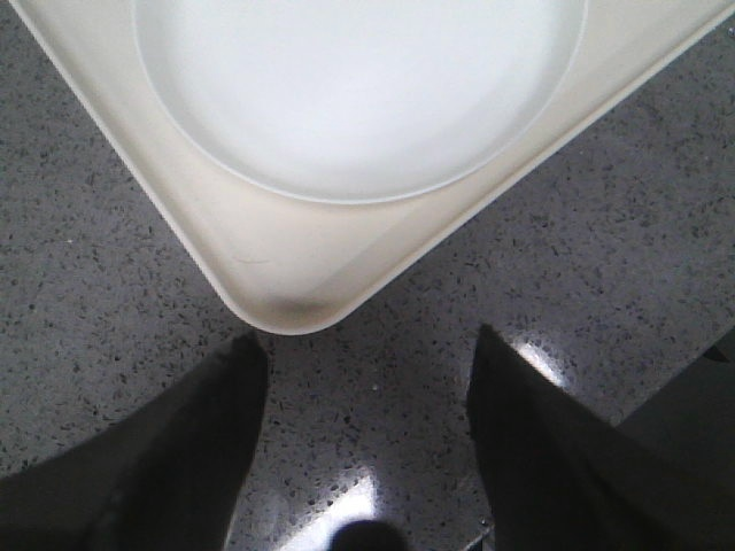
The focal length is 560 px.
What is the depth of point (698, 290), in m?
0.21
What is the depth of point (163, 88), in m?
0.24
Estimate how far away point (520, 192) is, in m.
0.23
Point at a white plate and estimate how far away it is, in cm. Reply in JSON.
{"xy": [325, 100], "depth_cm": 24.3}
